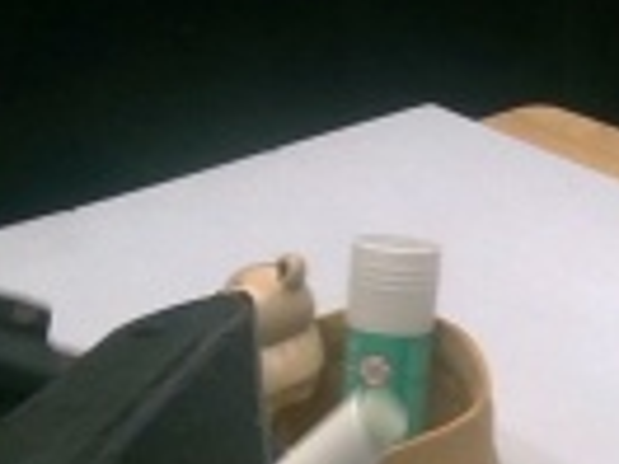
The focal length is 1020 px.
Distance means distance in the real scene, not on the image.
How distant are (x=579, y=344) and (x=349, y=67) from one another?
1042 millimetres

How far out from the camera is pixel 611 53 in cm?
155.7

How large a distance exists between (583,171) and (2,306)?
16.78 inches

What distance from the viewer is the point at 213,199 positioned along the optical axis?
610mm

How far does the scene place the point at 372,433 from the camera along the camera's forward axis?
21.6 cm

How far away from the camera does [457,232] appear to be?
1.780 feet

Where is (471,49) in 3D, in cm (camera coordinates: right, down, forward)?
(24.2, -27.4, 152.7)

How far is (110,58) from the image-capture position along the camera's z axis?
1.269m

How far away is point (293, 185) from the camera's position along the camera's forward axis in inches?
24.39

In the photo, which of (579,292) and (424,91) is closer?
(579,292)

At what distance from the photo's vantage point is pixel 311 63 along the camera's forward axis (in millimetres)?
1405

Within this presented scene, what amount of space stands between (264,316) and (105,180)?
1044 millimetres

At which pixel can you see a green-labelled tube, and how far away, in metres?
(386,330), 0.296 metres

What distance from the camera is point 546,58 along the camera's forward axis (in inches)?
62.03

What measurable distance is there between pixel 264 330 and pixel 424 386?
5.2cm

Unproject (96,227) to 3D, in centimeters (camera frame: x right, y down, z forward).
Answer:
(-10.8, -0.2, 58.9)
